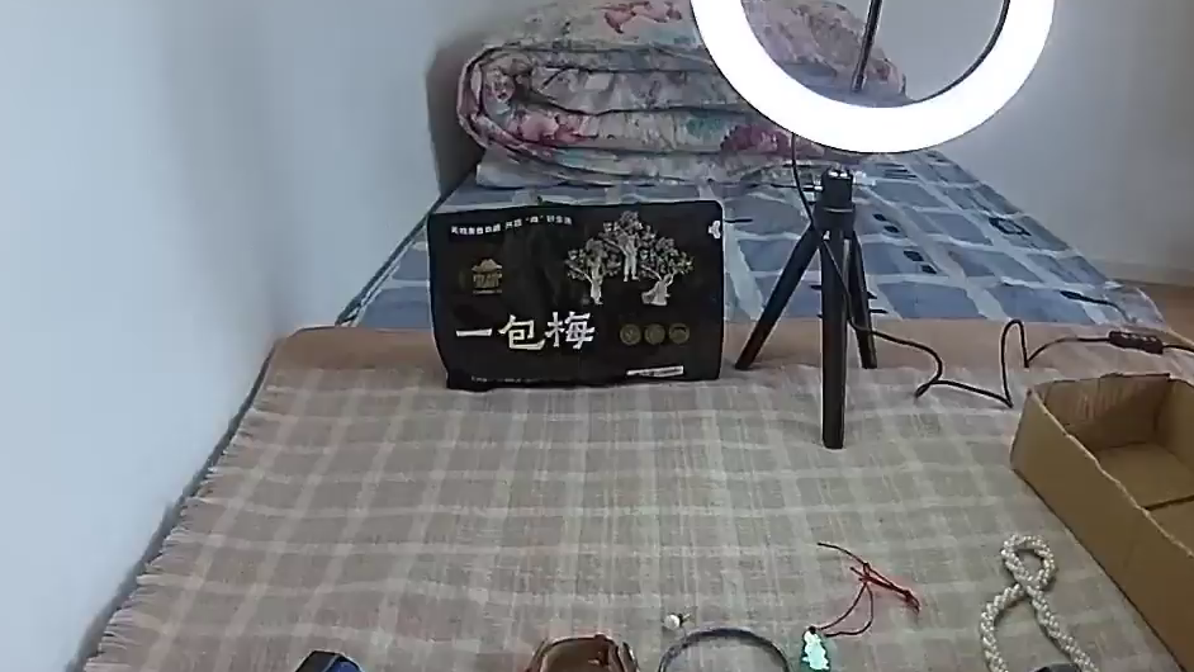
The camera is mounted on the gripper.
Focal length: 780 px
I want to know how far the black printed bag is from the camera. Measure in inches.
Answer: Around 24.1 inches.
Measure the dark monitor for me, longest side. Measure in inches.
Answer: Dark monitor not visible.
